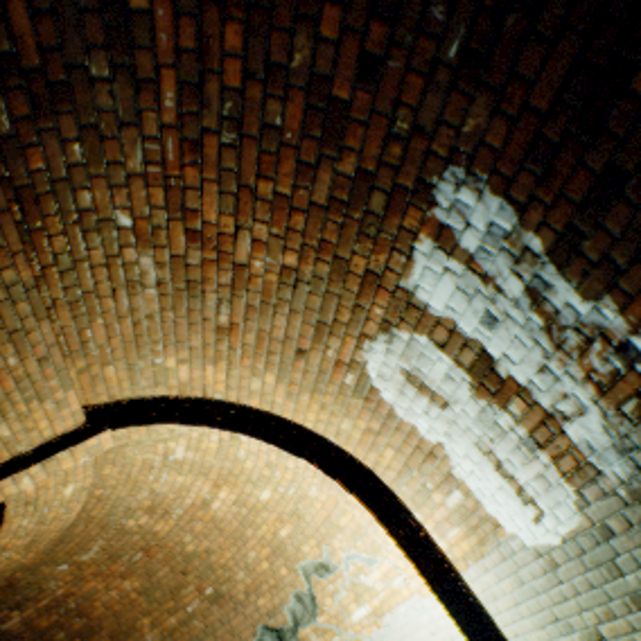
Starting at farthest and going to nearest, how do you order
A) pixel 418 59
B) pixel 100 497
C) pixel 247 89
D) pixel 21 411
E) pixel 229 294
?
pixel 100 497, pixel 21 411, pixel 229 294, pixel 247 89, pixel 418 59

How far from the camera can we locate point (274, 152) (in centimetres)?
356

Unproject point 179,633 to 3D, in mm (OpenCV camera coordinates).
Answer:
(-1717, 3814, 8225)

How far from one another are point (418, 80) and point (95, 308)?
249 cm

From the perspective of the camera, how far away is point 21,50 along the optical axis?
303 centimetres

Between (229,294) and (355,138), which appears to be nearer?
(355,138)

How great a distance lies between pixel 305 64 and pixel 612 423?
201 centimetres

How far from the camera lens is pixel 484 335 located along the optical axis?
3.76 m

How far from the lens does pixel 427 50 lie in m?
2.94

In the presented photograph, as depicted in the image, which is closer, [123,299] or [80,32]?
[80,32]

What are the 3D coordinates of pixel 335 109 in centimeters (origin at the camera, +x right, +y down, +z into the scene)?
(4, -87, 329)

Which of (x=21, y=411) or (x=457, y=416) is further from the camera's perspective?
(x=21, y=411)

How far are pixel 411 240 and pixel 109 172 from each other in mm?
1523

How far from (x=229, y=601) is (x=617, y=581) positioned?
535 cm

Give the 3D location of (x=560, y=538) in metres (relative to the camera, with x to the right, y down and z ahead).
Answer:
(1.31, 1.21, 3.99)

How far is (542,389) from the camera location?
361 cm

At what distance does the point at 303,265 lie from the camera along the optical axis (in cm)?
416

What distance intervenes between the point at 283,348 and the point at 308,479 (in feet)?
6.29

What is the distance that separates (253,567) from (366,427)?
11.0 ft

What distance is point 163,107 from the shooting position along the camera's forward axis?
11.1 ft

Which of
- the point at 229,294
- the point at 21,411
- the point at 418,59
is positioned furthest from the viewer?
the point at 21,411

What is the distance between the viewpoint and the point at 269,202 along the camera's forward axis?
383 centimetres

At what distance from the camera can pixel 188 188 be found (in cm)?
381
